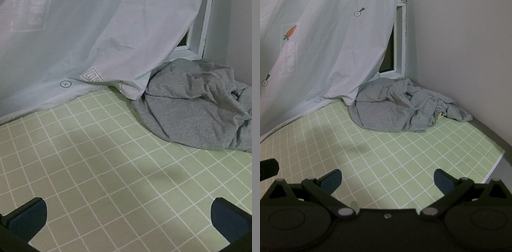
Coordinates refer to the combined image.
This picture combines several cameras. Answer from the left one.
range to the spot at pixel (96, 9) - 45 centimeters
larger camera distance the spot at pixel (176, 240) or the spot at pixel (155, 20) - The spot at pixel (155, 20)
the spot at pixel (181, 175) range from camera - 44 centimeters
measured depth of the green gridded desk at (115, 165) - 46 centimeters
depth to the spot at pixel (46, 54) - 46 centimeters
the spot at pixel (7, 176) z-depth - 44 centimeters
